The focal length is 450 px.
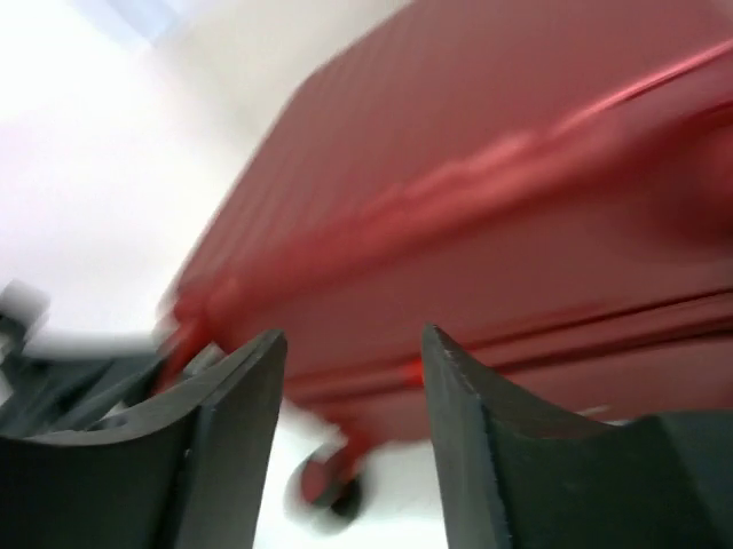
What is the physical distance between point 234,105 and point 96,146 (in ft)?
0.806

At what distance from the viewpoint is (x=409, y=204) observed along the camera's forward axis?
237 millimetres

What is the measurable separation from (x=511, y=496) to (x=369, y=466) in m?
0.404

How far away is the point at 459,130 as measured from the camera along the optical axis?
24.2cm

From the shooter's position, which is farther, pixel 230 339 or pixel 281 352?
pixel 230 339

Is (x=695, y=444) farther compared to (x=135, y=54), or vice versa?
(x=135, y=54)

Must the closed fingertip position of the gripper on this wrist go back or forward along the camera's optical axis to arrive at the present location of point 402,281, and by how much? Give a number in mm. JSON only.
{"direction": "forward", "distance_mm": 109}

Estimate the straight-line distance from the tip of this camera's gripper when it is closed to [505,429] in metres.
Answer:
0.088

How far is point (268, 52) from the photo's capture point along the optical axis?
0.731 m

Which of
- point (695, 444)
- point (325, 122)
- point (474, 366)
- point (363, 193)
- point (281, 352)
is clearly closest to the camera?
point (695, 444)

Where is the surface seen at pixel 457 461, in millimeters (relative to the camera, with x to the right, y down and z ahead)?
(18, 38, 93)

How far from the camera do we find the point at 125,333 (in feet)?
2.542

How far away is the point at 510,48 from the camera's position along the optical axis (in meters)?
0.268

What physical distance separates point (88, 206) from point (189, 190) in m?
0.188

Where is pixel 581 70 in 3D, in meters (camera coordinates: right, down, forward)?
(0.099, -0.097, 0.209)

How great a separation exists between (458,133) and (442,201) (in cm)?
4.4

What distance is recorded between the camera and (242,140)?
35.25 inches

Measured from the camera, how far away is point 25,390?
11.53 inches

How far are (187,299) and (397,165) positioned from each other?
0.602ft

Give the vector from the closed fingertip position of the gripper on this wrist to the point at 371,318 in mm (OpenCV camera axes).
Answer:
(7, 6, 135)

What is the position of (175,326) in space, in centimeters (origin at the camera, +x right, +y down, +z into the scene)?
(-14.3, 3.6, 33.5)

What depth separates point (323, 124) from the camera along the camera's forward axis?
0.401m

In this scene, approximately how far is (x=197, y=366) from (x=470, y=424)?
0.282 metres

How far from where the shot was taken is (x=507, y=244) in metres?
0.225

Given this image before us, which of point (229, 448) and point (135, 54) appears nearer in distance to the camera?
point (229, 448)

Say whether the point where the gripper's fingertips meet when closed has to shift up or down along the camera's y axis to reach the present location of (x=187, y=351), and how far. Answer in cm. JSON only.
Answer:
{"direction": "down", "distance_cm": 3.3}

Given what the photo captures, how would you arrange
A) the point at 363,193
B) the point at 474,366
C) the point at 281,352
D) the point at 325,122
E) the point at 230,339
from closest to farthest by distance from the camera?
the point at 474,366 < the point at 281,352 < the point at 363,193 < the point at 230,339 < the point at 325,122
